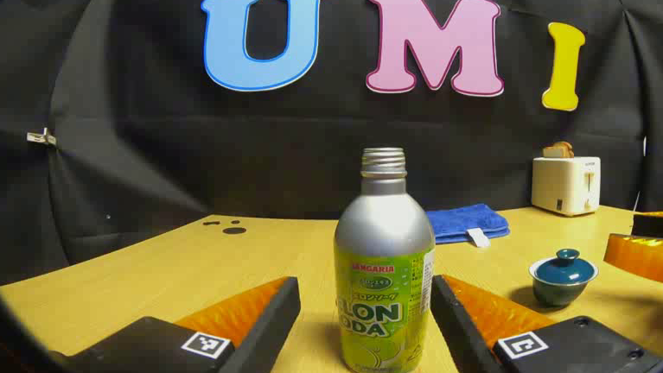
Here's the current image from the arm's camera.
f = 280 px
Checking: how far is pixel (366, 102) from my camera right now in mm?
approx. 482 mm
Tell me the distance from the camera to pixel (485, 348). In mm, please.
approx. 73 mm
Where in the image can you see the green label?
(384, 270)
